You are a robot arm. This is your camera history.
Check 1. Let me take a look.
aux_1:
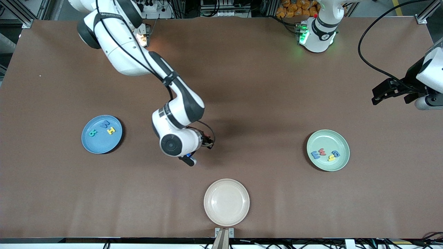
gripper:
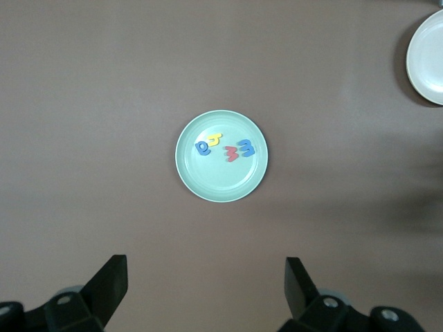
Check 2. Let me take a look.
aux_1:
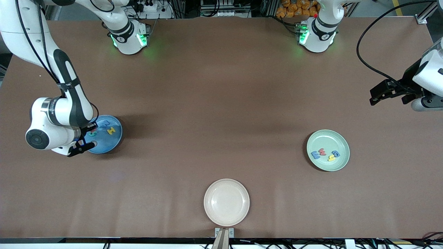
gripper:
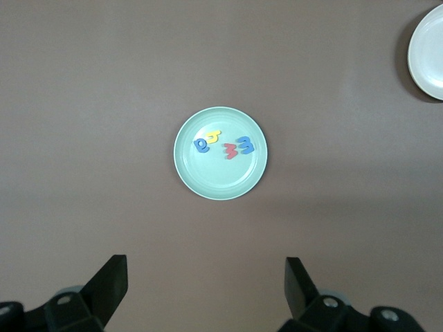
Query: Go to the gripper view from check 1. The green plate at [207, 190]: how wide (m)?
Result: Just about 0.202 meters.
